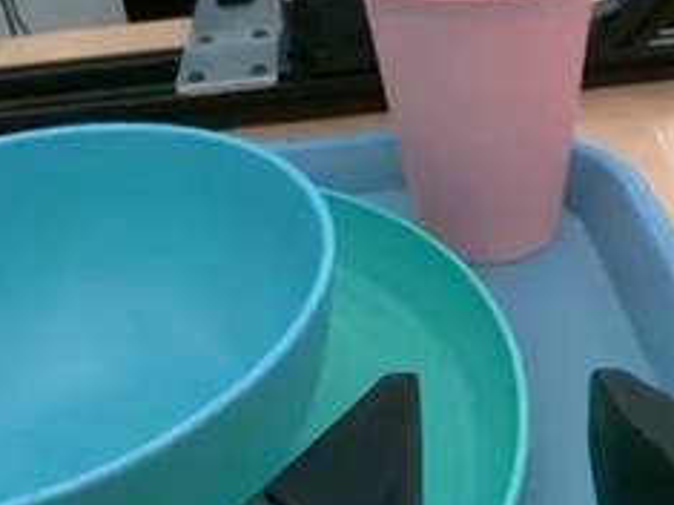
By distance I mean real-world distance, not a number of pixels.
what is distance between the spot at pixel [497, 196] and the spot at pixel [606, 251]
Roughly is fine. 5cm.
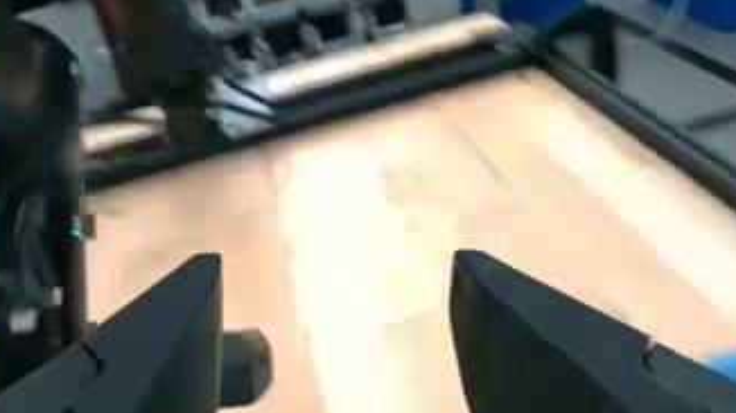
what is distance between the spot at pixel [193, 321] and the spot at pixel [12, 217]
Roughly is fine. 16cm.
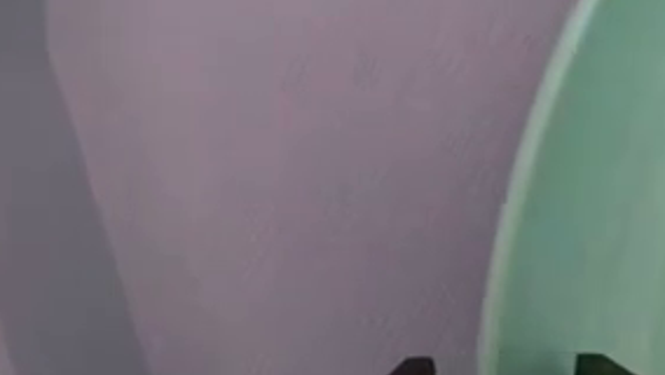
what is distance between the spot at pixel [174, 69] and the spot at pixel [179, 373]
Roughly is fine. 5cm.
